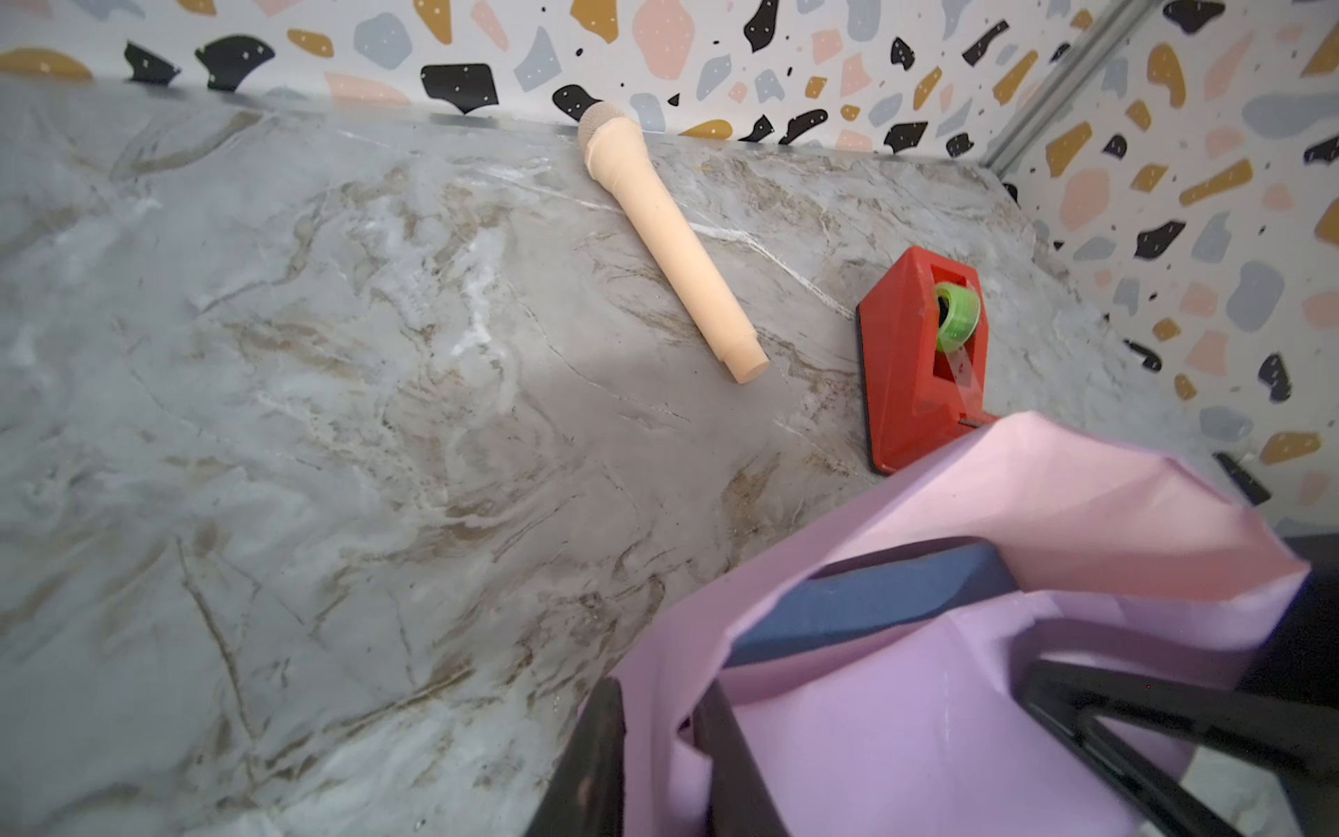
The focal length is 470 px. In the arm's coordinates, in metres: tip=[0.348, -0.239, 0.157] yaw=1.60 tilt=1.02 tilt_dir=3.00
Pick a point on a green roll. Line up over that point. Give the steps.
Green roll: at (959, 303)
Where the gripper would land: (656, 713)
Gap right in the picture ≈ 0.227 m
Gap up in the picture ≈ 0.225 m
Picture right, in the arm's axes = (cos(yaw), sin(yaw)) = (cos(1.60), sin(1.60)) = (-0.029, 1.000)
Picture up, in the arm's axes = (-sin(yaw), cos(yaw)) = (-1.000, -0.029)
Move = gap right × picture right + gap up × picture up = 0.227 × (-0.029, 1.000) + 0.225 × (-1.000, -0.029) = (-0.232, 0.220) m
Goal = tip + move = (0.348, -0.239) + (-0.232, 0.220) = (0.116, -0.019) m
Distance to move = √((-0.232)² + 0.220²) = 0.320 m
Lined up already (within 0.02 m)? 0.320 ≥ 0.02, so no
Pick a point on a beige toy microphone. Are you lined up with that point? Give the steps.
Beige toy microphone: at (611, 141)
Where the gripper would land: (656, 713)
Gap right in the picture ≈ -0.007 m
Gap up in the picture ≈ 0.351 m
Picture right, in the arm's axes = (cos(yaw), sin(yaw)) = (cos(1.60), sin(1.60)) = (-0.029, 1.000)
Picture up, in the arm's axes = (-sin(yaw), cos(yaw)) = (-1.000, -0.029)
Move = gap right × picture right + gap up × picture up = -0.007 × (-0.029, 1.000) + 0.351 × (-1.000, -0.029) = (-0.351, -0.017) m
Goal = tip + move = (0.348, -0.239) + (-0.351, -0.017) = (-0.003, -0.256) m
Distance to move = √((-0.351)² + (-0.017)²) = 0.351 m
Lined up (within 0.02 m)? 0.351 ≥ 0.02, so no
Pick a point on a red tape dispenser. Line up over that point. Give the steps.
Red tape dispenser: at (923, 326)
Where the gripper would land: (656, 713)
Gap right in the picture ≈ 0.207 m
Gap up in the picture ≈ 0.216 m
Picture right, in the arm's axes = (cos(yaw), sin(yaw)) = (cos(1.60), sin(1.60)) = (-0.029, 1.000)
Picture up, in the arm's axes = (-sin(yaw), cos(yaw)) = (-1.000, -0.029)
Move = gap right × picture right + gap up × picture up = 0.207 × (-0.029, 1.000) + 0.216 × (-1.000, -0.029) = (-0.222, 0.201) m
Goal = tip + move = (0.348, -0.239) + (-0.222, 0.201) = (0.126, -0.038) m
Distance to move = √((-0.222)² + 0.201²) = 0.299 m
Lined up already (within 0.02 m)? 0.299 ≥ 0.02, so no
